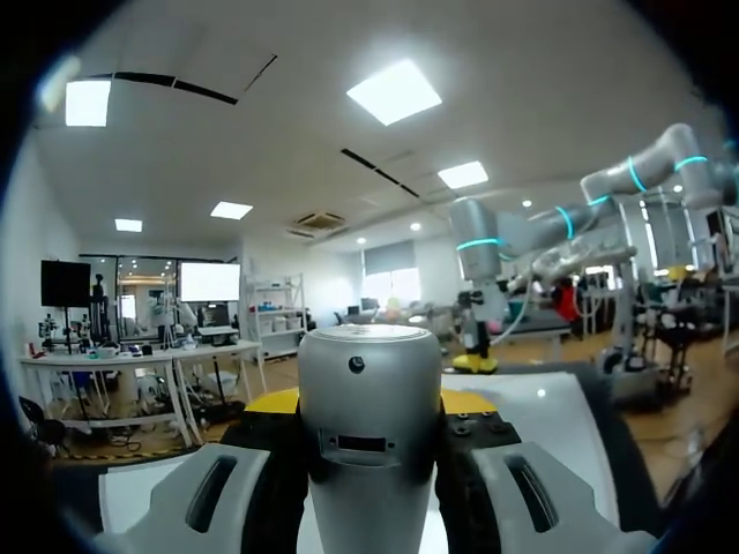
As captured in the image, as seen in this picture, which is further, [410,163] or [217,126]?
[410,163]

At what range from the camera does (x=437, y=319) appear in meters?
3.75

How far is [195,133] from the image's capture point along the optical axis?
1.46 m

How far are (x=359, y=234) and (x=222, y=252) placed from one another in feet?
10.95

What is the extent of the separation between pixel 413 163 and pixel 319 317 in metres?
4.22

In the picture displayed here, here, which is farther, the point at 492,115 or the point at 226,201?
the point at 226,201

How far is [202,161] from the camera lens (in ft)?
6.27

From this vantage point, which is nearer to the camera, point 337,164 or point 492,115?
point 492,115

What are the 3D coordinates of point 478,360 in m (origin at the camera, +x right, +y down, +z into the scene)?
(0.240, 0.175, 0.514)

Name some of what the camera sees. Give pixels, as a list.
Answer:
- probe [370,439]

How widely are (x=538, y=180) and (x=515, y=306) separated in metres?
2.67

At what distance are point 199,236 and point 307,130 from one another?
3686 mm

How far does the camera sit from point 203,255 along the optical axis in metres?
4.66

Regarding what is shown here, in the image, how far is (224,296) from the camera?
2.00 meters

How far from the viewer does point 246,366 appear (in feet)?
12.65

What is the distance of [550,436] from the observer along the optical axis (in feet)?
0.86

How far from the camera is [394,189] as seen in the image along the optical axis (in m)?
3.45

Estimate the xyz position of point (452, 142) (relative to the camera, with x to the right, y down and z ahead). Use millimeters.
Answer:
(847, -1578, 2273)
